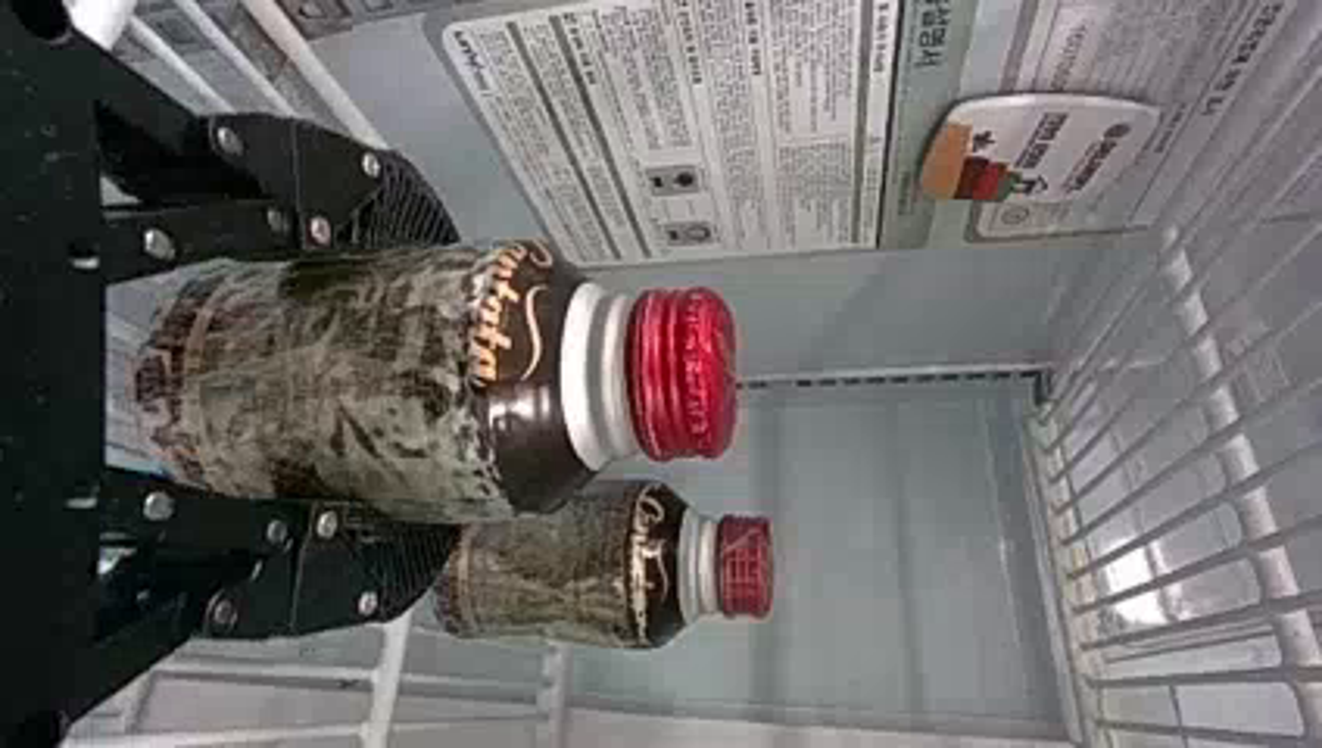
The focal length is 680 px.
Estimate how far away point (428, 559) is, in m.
0.154
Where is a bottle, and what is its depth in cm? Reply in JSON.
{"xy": [600, 575], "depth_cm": 23.9}
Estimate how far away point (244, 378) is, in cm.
13.3
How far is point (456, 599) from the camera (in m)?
0.250
